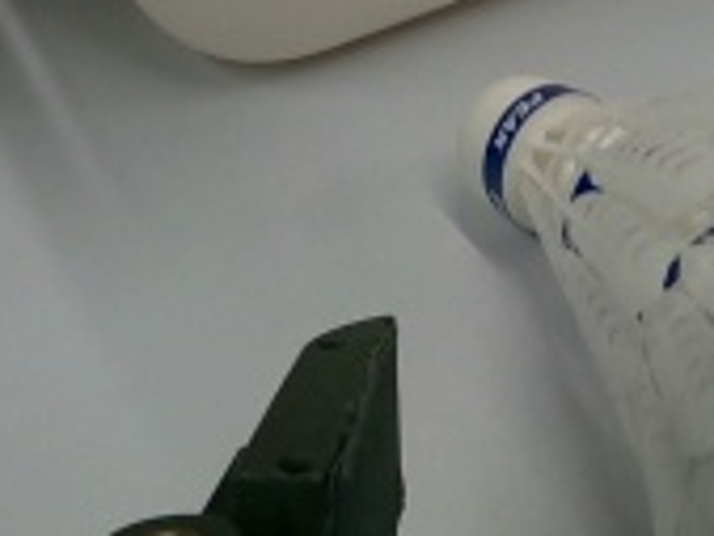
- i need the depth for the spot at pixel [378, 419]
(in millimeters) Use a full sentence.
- The spot at pixel [378, 419] sits 87 mm from the camera.
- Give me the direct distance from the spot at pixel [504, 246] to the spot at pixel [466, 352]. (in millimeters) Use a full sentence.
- The vector from the spot at pixel [504, 246] to the spot at pixel [466, 352] has a length of 25 mm.
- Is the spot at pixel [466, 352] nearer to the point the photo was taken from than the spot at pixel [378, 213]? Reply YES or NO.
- YES
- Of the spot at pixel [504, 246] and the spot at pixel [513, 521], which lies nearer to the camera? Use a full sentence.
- Of the spot at pixel [504, 246] and the spot at pixel [513, 521], the lower depth value goes to the spot at pixel [513, 521].
